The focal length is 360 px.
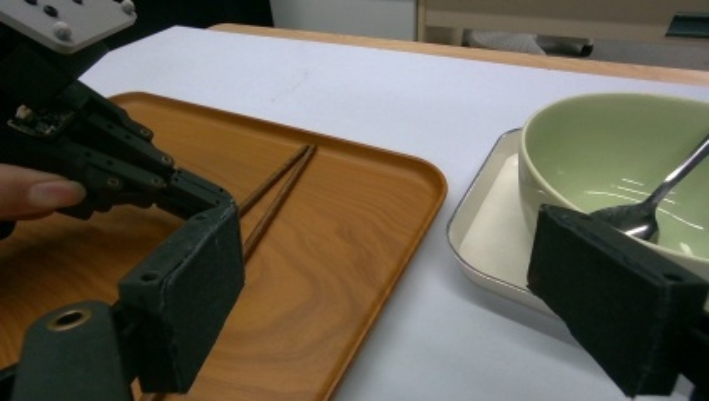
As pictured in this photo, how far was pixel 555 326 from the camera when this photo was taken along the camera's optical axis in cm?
17.1

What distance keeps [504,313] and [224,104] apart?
0.331m

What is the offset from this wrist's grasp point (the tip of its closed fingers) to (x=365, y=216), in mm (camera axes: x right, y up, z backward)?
(-1, -4, -120)

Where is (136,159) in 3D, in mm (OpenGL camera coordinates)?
(-127, 24, -211)

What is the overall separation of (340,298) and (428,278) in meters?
0.049

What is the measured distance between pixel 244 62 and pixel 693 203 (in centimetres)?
46.1

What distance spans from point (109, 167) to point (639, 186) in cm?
28.8

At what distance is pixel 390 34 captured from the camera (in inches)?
57.97

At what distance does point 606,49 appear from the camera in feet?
5.364

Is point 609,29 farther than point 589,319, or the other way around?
point 609,29

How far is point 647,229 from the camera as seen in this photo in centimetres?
16.8

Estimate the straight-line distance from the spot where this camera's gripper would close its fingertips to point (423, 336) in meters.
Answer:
0.088

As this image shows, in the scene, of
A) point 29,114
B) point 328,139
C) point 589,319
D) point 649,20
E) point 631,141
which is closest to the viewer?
point 589,319

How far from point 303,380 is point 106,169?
5.65 inches

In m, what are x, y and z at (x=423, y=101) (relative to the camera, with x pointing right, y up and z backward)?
(0.068, 0.096, -0.350)

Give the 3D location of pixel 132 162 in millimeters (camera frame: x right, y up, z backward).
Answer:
(-129, 22, -211)

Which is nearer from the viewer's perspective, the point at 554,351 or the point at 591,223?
the point at 591,223

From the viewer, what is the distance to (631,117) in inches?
7.73

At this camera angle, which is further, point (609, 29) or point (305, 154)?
point (609, 29)

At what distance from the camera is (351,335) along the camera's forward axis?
0.173m

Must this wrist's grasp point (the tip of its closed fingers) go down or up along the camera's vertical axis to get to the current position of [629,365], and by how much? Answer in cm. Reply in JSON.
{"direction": "down", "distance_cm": 2.5}

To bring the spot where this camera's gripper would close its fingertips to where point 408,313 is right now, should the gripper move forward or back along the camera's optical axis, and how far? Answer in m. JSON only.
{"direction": "forward", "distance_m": 0.070}

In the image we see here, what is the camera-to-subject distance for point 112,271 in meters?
0.215

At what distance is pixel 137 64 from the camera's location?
0.502m

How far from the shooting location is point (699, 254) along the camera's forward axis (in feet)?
0.584

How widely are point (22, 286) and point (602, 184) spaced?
0.345 metres

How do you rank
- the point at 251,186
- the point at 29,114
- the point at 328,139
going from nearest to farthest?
the point at 29,114 → the point at 251,186 → the point at 328,139
